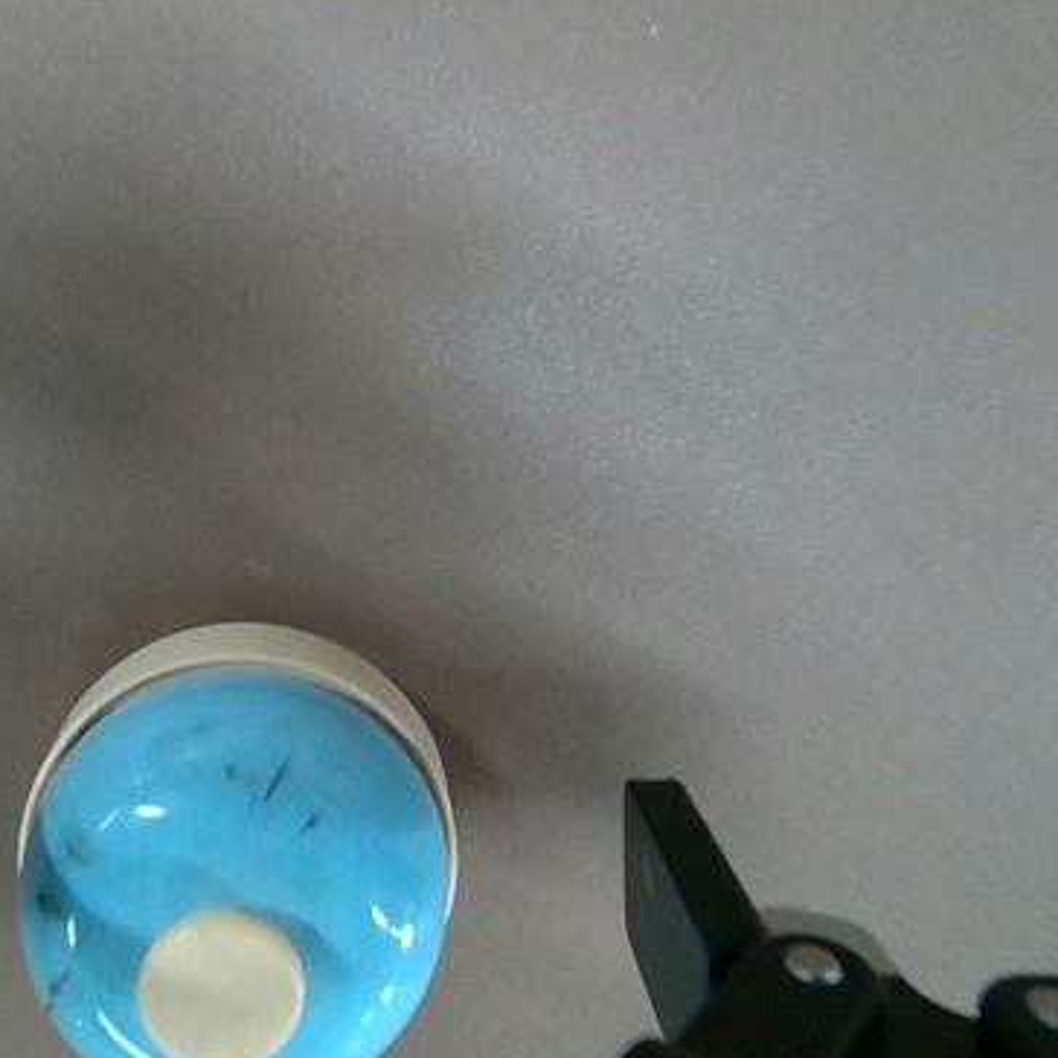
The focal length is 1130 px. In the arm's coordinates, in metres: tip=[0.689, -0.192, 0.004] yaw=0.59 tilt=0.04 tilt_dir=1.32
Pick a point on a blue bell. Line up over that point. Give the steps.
Blue bell: at (239, 855)
Going straight down, the gripper lands at: (293, 803)
Error right in the picture ~ -0.006 m
Error up in the picture ~ 0.006 m (measured in the arm's xy plane; from this camera angle, the point appears below the landing spot)
Picture right, in the arm's axes = (cos(yaw), sin(yaw)) = (cos(0.59), sin(0.59)) = (0.831, 0.556)
Picture up, in the arm's axes = (-sin(yaw), cos(yaw)) = (-0.556, 0.831)
Move = error right * picture right + error up * picture up = -0.006 * (0.831, 0.556) + 0.006 * (-0.556, 0.831) = (-0.008, 0.002) m
New position = tip + move = (0.689, -0.192) + (-0.008, 0.002) = (0.681, -0.190) m
Length of the move = sqrt((-0.008)**2 + 0.002**2) = 0.008 m
Lined up already (within 0.02 m)? 0.008 < 0.02, so yes
